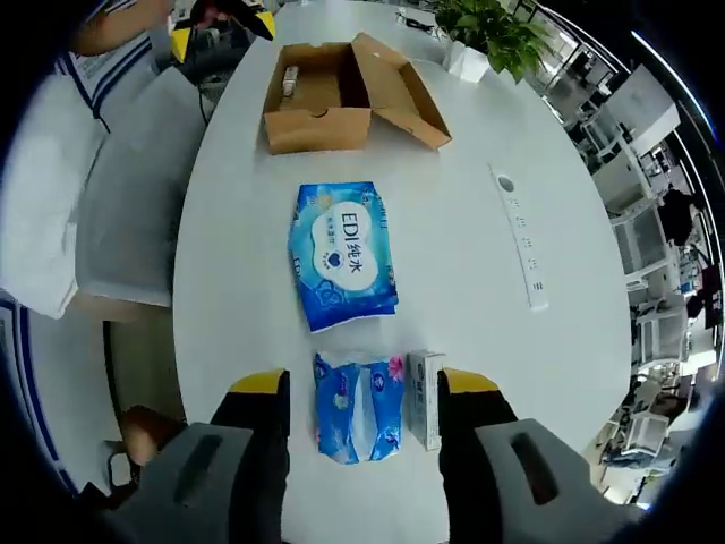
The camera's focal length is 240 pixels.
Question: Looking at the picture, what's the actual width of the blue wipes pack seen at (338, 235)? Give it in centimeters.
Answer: Something like 11.5cm.

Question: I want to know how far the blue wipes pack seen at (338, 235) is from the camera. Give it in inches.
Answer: About 11.1in.

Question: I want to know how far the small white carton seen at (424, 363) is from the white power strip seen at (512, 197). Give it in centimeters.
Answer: approx 37.5cm

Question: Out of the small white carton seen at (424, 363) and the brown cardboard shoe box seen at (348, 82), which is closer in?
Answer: The small white carton sits closer.

